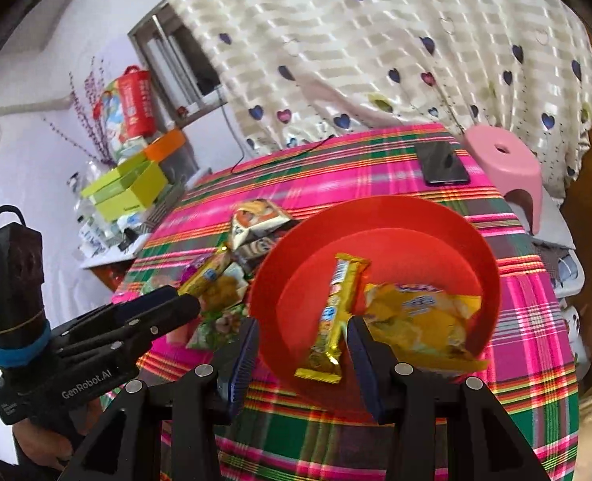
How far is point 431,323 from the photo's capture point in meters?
0.124

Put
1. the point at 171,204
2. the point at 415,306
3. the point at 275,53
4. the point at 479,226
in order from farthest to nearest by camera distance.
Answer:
the point at 171,204
the point at 275,53
the point at 479,226
the point at 415,306

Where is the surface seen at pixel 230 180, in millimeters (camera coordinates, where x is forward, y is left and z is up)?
(653, 182, 169)

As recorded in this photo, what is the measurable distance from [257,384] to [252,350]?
138mm

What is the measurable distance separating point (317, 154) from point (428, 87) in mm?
414

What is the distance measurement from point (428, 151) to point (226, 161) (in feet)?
2.466

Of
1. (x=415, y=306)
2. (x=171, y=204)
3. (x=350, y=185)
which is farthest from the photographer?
(x=171, y=204)

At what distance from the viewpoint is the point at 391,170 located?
39.4 cm

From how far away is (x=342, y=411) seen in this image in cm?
11.8

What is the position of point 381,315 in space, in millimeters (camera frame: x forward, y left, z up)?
(163, -62, -54)

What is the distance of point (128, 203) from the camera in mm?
629

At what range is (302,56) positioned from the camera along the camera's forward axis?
19.50 inches

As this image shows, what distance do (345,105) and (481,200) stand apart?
463 millimetres

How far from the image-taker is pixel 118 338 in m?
0.102

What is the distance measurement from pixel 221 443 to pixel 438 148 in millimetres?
548

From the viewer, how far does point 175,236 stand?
0.523 metres

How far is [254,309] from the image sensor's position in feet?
0.688

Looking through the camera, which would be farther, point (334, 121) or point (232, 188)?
point (334, 121)

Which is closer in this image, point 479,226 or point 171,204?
point 479,226

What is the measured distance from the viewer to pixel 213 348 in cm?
23.4

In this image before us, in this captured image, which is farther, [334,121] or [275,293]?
[334,121]

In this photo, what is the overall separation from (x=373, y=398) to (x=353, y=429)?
0.122 m

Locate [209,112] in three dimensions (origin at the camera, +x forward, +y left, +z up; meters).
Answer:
(0.784, 0.323, 0.482)
